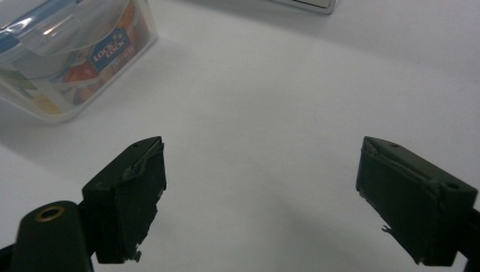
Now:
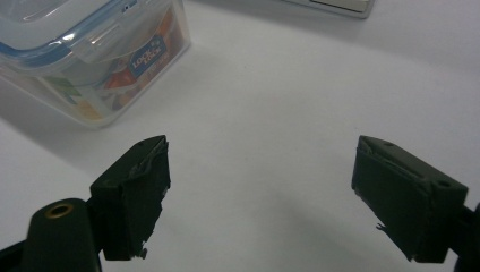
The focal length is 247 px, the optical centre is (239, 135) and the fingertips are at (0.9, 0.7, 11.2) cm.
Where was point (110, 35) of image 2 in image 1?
[64, 27]
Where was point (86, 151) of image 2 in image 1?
[47, 147]
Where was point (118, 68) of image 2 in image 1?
[77, 61]
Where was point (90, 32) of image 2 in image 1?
[40, 22]
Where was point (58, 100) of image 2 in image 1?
[11, 93]
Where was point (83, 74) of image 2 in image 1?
[36, 66]
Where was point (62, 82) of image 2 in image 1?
[14, 74]
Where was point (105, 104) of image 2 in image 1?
[65, 98]
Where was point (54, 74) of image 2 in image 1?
[4, 65]
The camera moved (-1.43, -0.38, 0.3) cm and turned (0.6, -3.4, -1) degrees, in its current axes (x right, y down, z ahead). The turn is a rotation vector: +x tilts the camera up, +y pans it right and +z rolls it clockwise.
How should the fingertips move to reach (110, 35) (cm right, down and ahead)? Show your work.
In image 1: (64, 27)
Lens distortion: small
Without the rotation = (64, 27) rotated by (-0.6, 3.4, 1) degrees = (88, 31)
Parallax in x = 88 − 110 = -22 px
Pixels from centre = 88 − 239 = -151 px
Depth = (focal length × move right − pixels from centre × move ahead) ÷ parallax = (247 × (-1.43) − (-151) × 0.3) ÷ (-22) = (-353.21 − (-45.3)) ÷ (-22) = -307.91 ÷ (-22) = 14.0 cm
Right of the camera = (x − centre x) × depth ÷ focal length = (110 − 239) × 14.0 ÷ 247 = -7.3 cm
Down from the camera = (y − centre y) × depth ÷ focal length = (35 − 135) × 14.0 ÷ 247 = -5.7 cm
Offset = (right, down, depth) − fingertips = (-7.3, -5.7, 14.0) − (0.9, 0.7, 11.2) = (-8.2, -6.4, 2.8) cm
Between the fingers? no
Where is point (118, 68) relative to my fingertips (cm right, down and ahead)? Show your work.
In image 1: (77, 61)
Lens distortion: small
Without the rotation = (77, 61) rotated by (-0.6, 3.4, 1) degrees = (99, 64)
Parallax in x = 99 − 118 = -19 px
Pixels from centre = 99 − 239 = -140 px
Depth = (focal length × move right − pixels from centre × move ahead) ÷ parallax = (247 × (-1.43) − (-140) × 0.3) ÷ (-19) = (-353.21 − (-42)) ÷ (-19) = -311.21 ÷ (-19) = 16.4 cm
Right of the camera = (x − centre x) × depth ÷ focal length = (118 − 239) × 16.4 ÷ 247 = -8.0 cm
Down from the camera = (y − centre y) × depth ÷ focal length = (68 − 135) × 16.4 ÷ 247 = -4.4 cm
Offset = (right, down, depth) − fingertips = (-8.0, -4.4, 16.4) − (0.9, 0.7, 11.2) = (-8.9, -5.1, 5.2) cm
Between the fingers? no
